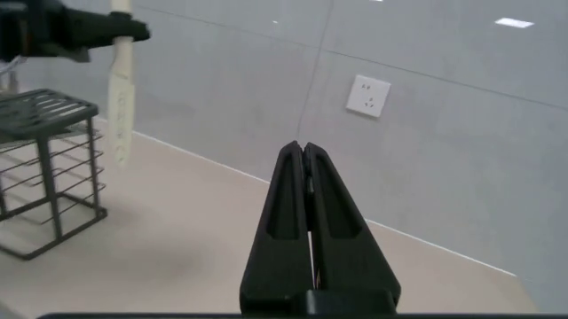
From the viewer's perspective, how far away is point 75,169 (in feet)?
2.072

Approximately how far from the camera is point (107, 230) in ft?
1.633

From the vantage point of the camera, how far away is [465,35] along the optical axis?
1.972ft

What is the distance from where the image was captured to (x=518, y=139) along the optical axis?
0.622m

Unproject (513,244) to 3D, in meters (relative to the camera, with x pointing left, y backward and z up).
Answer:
(-0.560, -0.688, -0.203)

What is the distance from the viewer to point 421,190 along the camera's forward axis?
0.731m

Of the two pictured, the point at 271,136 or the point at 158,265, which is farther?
the point at 271,136

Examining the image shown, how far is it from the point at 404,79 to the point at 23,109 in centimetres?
70.8

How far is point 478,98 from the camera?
627 mm

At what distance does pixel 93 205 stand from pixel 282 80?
1.718 ft

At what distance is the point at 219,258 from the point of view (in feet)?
1.632

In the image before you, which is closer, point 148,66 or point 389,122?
point 389,122

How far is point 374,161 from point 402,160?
0.067 metres

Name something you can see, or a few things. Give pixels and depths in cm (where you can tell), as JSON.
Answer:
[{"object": "knife", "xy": [120, 88]}, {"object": "rack", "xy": [43, 168], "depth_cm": 39.0}]

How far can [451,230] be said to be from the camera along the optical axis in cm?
73.3

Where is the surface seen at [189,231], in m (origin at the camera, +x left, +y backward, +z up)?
(0.171, -0.539, -0.134)

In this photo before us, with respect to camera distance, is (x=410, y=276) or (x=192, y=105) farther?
(x=192, y=105)

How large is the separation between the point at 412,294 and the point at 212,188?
46.9 centimetres
